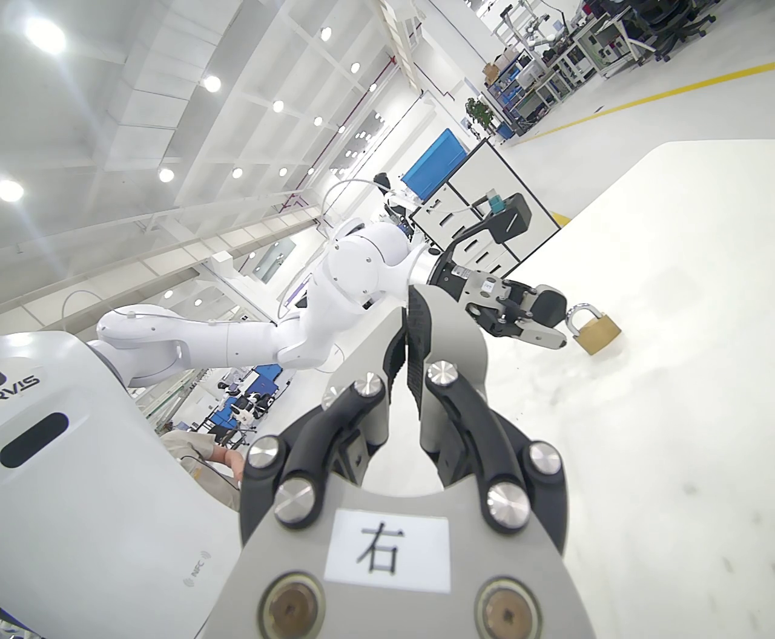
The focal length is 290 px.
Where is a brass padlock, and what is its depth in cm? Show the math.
Location: (598, 331)
Edge pixels: (575, 340), (602, 313)
Span in the image = √((602 - 575)² + (340 - 313)²) = 38 px
Physical span ≈ 4.2 cm
Distance = focal length × physical span / span in the image = 290 × 4.2 / 38 = 32.1 cm
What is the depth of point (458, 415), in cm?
7.8
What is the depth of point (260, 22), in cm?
310.2
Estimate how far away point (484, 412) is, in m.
0.08
